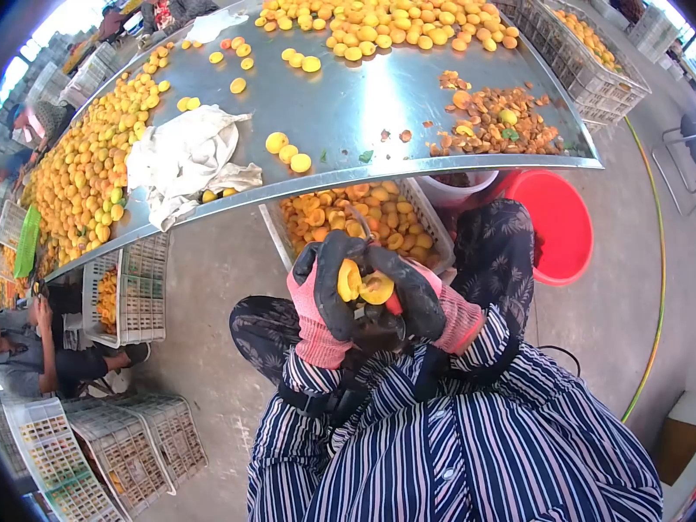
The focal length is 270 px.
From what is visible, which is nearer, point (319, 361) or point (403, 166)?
point (319, 361)

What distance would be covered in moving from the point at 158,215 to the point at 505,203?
650mm

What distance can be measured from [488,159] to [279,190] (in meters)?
0.37

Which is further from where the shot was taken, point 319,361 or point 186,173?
point 186,173

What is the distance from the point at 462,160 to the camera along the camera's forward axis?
408mm

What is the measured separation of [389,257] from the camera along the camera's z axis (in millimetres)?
284

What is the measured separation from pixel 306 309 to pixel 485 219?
33.5cm

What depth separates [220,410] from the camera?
2.779 feet

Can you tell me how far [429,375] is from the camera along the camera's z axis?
33.7 centimetres

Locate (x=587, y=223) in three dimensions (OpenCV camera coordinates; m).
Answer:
(0.656, -0.114, 0.511)

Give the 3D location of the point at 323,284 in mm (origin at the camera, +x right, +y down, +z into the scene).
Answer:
(-24, 22, 255)

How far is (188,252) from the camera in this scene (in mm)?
956

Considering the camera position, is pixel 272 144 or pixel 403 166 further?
pixel 272 144

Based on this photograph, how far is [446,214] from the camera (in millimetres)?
781

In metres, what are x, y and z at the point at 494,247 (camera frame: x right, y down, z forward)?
(0.235, -0.024, 0.386)

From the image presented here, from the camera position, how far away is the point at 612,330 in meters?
0.71

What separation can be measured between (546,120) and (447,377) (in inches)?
24.24

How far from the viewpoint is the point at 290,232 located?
75.0 cm

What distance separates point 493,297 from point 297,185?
37.4cm

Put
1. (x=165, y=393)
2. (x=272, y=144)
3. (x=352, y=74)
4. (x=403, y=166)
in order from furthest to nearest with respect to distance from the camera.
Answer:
(x=165, y=393), (x=352, y=74), (x=272, y=144), (x=403, y=166)

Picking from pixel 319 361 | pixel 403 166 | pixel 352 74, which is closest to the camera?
pixel 319 361

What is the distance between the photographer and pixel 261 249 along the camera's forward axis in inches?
36.27

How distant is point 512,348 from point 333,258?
0.23 metres
